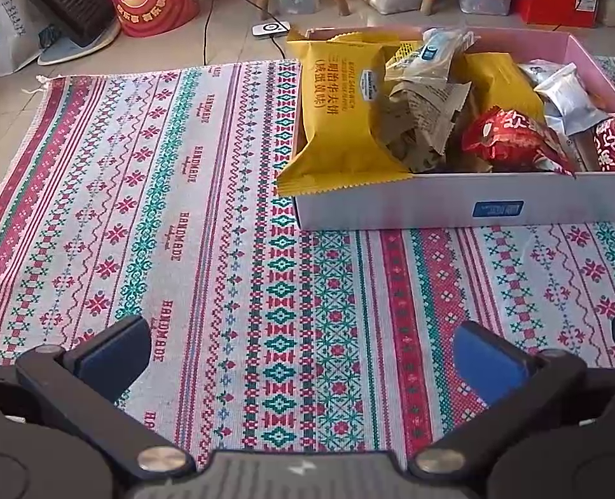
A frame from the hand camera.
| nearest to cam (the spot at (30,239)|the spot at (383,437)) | The spot at (383,437) |
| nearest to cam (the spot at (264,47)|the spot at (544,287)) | The spot at (544,287) |
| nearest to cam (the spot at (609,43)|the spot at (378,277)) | The spot at (378,277) |
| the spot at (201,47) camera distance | 111.2 centimetres |
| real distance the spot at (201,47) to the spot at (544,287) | 109.2 centimetres |
